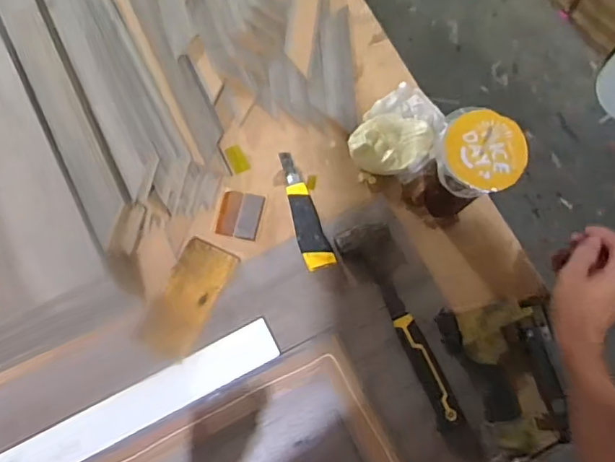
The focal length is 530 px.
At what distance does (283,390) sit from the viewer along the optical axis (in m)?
0.668

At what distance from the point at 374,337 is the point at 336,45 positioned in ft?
1.420

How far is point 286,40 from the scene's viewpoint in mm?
779

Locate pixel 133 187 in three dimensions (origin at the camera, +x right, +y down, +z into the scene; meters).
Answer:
(-0.223, -0.056, 0.675)

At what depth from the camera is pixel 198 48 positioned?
0.768 metres

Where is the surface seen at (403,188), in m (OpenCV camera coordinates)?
(0.135, -0.060, 0.745)

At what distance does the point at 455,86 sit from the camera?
1.790 metres

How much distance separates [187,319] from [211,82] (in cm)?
34.1

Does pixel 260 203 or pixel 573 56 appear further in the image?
pixel 573 56

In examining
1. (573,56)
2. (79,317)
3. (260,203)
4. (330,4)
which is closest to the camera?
(79,317)

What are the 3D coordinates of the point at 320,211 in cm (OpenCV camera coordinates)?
(1.9, -2.8, 74.5)

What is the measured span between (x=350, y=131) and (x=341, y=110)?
0.131ft

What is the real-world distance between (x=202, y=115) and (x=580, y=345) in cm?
54.8

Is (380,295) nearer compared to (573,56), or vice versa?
(380,295)

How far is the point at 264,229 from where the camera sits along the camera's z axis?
0.721m

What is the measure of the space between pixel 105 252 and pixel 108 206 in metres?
0.055

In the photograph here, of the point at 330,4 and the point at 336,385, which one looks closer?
the point at 336,385

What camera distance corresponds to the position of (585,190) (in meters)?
1.671

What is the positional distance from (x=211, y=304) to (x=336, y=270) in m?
0.170

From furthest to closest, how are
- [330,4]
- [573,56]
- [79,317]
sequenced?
[573,56] > [330,4] > [79,317]

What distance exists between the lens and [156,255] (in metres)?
0.710

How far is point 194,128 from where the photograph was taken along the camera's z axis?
0.736m

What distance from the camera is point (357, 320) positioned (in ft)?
2.254
